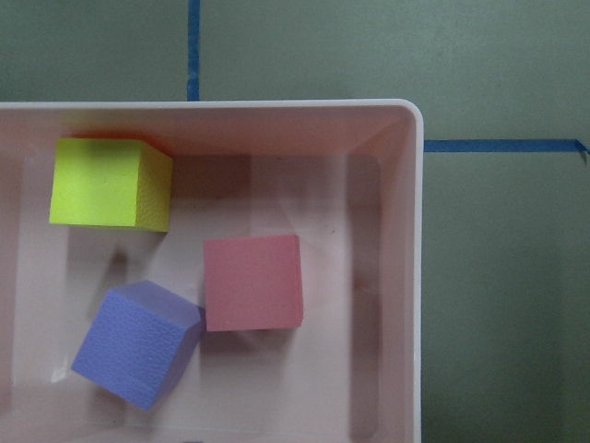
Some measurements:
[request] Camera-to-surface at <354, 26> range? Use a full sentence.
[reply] The depth at the surface at <354, 26> is 0.353 metres.
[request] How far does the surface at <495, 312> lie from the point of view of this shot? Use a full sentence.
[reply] The surface at <495, 312> is at a depth of 0.332 metres.
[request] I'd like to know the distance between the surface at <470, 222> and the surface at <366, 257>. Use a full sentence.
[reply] The straight-line distance between the surface at <470, 222> and the surface at <366, 257> is 0.087 metres.
